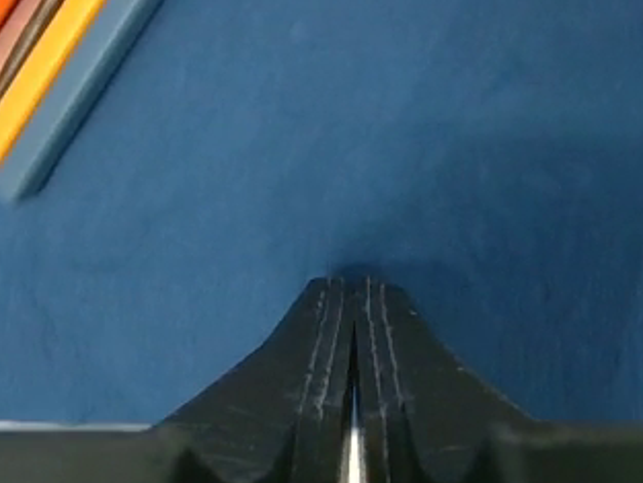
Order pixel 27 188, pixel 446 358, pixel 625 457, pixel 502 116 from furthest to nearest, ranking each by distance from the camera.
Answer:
pixel 27 188 > pixel 502 116 > pixel 446 358 > pixel 625 457

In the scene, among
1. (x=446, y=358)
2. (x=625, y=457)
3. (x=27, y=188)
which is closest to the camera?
(x=625, y=457)

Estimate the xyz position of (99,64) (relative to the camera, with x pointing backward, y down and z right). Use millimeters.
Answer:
(-147, -32, -40)

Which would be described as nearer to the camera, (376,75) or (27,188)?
(376,75)

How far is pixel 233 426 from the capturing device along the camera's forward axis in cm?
8.1

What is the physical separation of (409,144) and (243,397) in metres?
0.067

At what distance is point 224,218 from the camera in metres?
0.158

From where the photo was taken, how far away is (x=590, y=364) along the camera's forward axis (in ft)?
0.484

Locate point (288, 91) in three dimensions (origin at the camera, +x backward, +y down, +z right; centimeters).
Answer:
(-14.5, -2.7, -0.6)

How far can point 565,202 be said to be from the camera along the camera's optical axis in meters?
0.138

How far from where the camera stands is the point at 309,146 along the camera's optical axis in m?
0.148

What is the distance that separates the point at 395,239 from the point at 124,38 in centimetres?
6.1

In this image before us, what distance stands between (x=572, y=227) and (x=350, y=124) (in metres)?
0.043

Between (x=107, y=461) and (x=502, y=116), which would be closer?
(x=107, y=461)

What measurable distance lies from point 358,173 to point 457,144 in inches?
0.74

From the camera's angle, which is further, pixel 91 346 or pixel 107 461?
pixel 91 346

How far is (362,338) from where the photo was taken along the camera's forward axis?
0.390ft

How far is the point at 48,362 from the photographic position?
0.183m

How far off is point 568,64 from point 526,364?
56mm

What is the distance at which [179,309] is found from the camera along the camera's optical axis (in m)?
0.169

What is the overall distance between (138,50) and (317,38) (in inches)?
1.38

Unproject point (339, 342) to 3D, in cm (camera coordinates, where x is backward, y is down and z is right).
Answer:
(-11.6, 1.4, 0.3)

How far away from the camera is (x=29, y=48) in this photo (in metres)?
0.150
